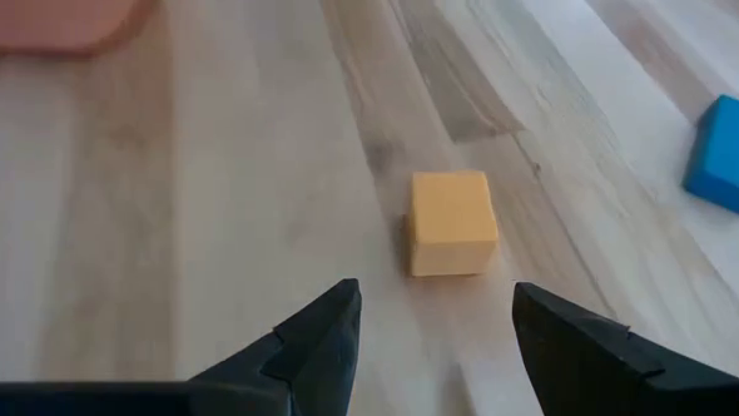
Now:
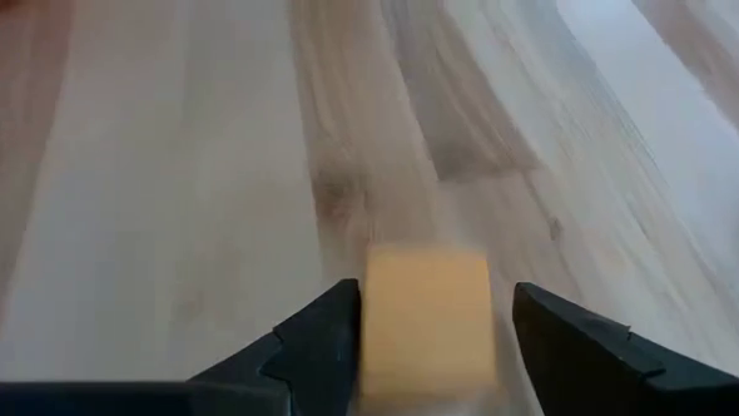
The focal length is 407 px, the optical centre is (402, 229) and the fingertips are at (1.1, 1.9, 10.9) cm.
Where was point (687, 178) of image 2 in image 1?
[631, 132]
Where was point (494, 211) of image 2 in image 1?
[492, 160]
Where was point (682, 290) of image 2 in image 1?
[626, 203]
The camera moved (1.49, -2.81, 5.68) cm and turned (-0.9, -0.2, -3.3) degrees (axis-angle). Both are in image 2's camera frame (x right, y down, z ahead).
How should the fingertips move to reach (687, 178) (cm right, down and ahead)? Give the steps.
Same point in image 1: (631, 132)
Lens distortion: small
Without the rotation = (631, 132) rotated by (0.9, 0.2, 3.3) degrees = (639, 139)
Shift in x = 639 - 687 = -48 px
Pixels from centre = 639 - 402 = 237 px
Depth = (focal length × move right - pixels from centre × move ahead) / shift = (407 × 1.49 - 237 × 5.68) / (-48) = (606.43 - 1346.16) / (-48) = -739.73 / (-48) = 15.4 cm
Right of the camera ≈ 10.9 cm
Down from the camera ≈ -2.0 cm
Offset = (right, down, depth) - fingertips = (10.9, -2.0, 15.4) - (1.1, 1.9, 10.9) = (9.8, -3.9, 4.5) cm
Would the fingertips close on that exact spot? no
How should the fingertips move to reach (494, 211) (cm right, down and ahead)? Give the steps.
Same point in image 1: (492, 160)
Lens distortion: small
Without the rotation = (492, 160) rotated by (0.9, 0.2, 3.3) degrees = (498, 159)
Shift in y = 159 - 211 = -52 px
Pixels from centre = 159 - 229 = -70 px
Depth = (focal length × move down - pixels from centre × move ahead) / shift = (407 × (-2.81) - (-70) × 5.68) / (-52) = (-1143.67 - (-397.6)) / (-52) = -746.07 / (-52) = 14.3 cm
Right of the camera = (x - centre x) × depth / focal length = (494 - 402) × 14.3 / 407 = 3.2 cm
Down from the camera = (y - centre y) × depth / focal length = (211 - 229) × 14.3 / 407 = -0.6 cm
Offset = (right, down, depth) - fingertips = (3.2, -0.6, 14.3) - (1.1, 1.9, 10.9) = (2.1, -2.5, 3.4) cm
Would the fingertips close on that exact spot? no
